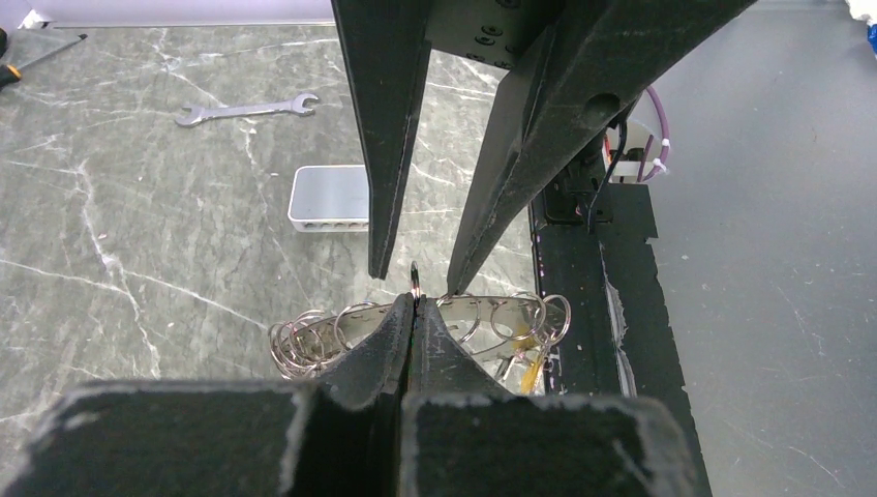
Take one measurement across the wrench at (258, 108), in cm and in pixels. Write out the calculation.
Real span ≈ 14.6 cm
Edges: (186, 116), (304, 104)
Apparent span = √((304 - 186)² + (116 - 104)²) = 119 px
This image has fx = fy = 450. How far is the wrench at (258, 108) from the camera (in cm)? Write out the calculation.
Distance = focal length · real span / apparent span = 450 · 14.6 / 119 = 55.2 cm
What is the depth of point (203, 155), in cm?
51.5
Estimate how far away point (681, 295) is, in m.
0.421
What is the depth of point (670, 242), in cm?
44.8
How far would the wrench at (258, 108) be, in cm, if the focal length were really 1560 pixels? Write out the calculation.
Distance = focal length · real span / apparent span = 1560 · 14.6 / 119 = 191.4 cm
